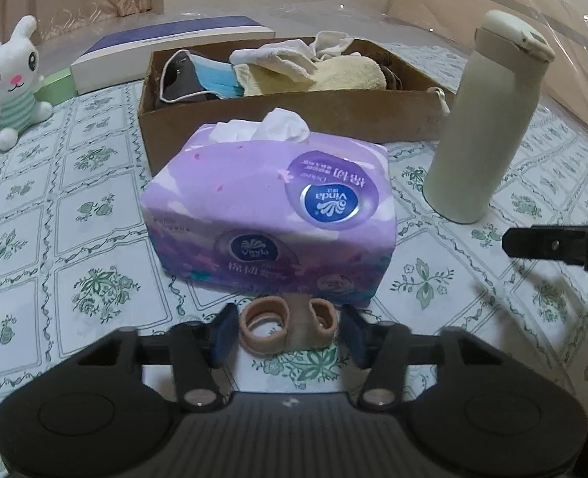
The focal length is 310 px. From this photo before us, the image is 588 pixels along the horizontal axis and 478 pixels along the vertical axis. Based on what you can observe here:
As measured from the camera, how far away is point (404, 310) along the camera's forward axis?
0.180 m

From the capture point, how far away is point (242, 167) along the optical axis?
5.93 inches

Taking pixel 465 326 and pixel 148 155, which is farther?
pixel 148 155

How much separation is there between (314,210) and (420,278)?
4.14 inches

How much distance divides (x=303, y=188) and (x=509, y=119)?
0.552ft

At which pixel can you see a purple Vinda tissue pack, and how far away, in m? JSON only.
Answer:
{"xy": [269, 217], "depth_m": 0.141}

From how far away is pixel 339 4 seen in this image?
3.581 ft

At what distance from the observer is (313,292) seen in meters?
0.167

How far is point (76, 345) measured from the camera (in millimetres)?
144

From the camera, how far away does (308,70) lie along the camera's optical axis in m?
0.300

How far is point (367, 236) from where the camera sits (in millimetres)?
137

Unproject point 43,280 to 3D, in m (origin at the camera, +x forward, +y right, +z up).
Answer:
(0.167, -0.185, -0.032)

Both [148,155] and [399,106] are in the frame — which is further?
[399,106]

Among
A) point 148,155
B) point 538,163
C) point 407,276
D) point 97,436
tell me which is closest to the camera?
point 97,436

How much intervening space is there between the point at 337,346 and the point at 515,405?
12.2 centimetres

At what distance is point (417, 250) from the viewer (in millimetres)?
215

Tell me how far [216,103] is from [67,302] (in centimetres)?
18.5

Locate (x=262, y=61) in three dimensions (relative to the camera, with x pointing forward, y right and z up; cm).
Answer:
(27.9, -3.3, 18.6)
